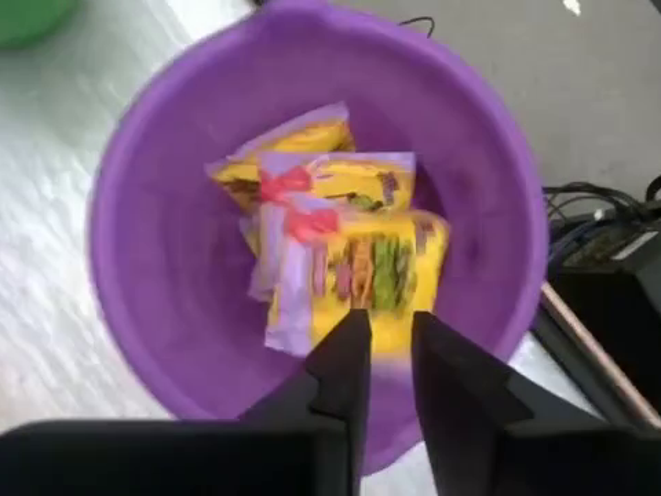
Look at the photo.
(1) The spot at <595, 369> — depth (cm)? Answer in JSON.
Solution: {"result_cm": 29.5}
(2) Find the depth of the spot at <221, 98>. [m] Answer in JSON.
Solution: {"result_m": 0.183}
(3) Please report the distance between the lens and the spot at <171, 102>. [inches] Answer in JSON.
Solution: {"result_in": 6.4}
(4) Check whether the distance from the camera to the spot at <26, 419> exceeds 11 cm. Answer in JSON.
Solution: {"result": true}
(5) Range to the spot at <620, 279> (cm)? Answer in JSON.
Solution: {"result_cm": 62.8}
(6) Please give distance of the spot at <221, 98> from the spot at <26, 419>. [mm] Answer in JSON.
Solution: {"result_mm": 241}
